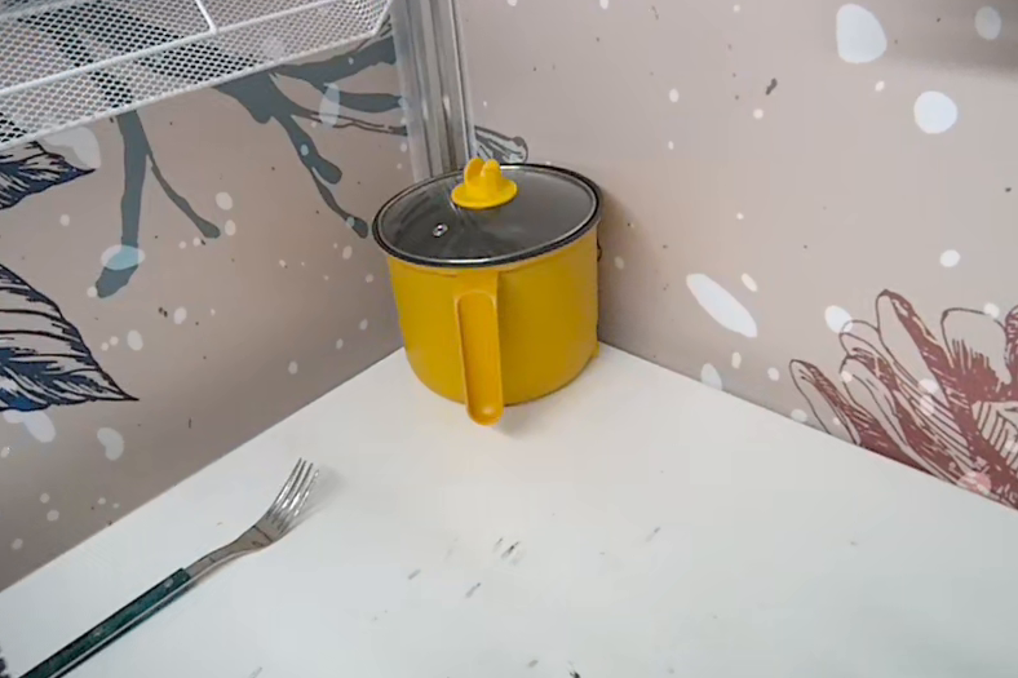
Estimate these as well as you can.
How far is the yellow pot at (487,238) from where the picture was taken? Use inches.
23.9 inches
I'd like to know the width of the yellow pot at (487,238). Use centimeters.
14.7 centimeters
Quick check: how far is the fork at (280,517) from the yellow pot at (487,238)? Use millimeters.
227 millimeters
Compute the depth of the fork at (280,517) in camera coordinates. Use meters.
0.585 meters
